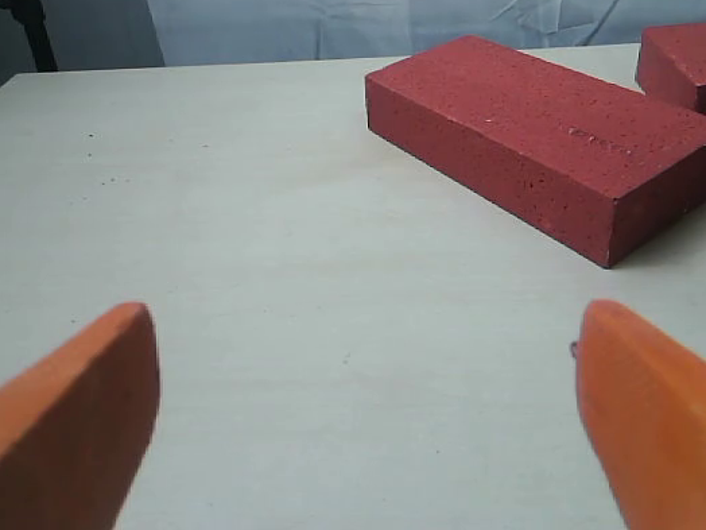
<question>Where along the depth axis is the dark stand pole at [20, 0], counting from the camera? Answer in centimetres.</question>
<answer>78.1 centimetres</answer>
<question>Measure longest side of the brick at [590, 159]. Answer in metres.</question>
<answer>0.255 metres</answer>
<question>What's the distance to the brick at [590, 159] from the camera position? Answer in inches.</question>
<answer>16.0 inches</answer>
